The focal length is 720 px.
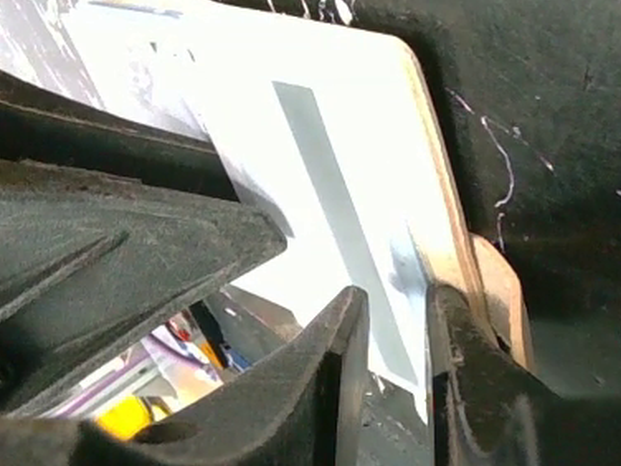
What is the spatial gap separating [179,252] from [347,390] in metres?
0.071

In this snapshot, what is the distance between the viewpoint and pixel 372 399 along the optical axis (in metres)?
0.247

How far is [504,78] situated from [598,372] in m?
0.058

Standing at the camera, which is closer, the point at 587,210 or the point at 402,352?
the point at 587,210

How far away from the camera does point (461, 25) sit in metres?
0.103

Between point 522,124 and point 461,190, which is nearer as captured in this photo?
point 522,124

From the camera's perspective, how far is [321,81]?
0.442ft

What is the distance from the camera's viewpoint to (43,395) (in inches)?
7.23

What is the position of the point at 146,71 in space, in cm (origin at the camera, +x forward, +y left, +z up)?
(19.6, 4.2, 4.2)

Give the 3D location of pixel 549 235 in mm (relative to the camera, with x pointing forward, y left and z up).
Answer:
(113, -39, 0)

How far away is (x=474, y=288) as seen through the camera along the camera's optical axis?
131 mm

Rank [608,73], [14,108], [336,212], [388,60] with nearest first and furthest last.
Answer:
[608,73]
[388,60]
[336,212]
[14,108]

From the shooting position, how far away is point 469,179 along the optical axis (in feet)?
0.403

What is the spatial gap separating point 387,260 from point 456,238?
0.025 metres

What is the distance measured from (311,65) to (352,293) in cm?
4.4

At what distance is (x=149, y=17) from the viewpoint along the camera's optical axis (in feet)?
0.590

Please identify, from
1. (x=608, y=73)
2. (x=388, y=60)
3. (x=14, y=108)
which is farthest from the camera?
(x=14, y=108)

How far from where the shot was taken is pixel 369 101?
12.5 cm

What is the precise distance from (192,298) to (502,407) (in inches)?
4.38

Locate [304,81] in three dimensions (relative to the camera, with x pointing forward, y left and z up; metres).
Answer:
(0.139, 0.001, 0.029)

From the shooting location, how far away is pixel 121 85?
0.215 m

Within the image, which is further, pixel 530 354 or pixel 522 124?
pixel 530 354

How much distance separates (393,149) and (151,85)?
0.095 m
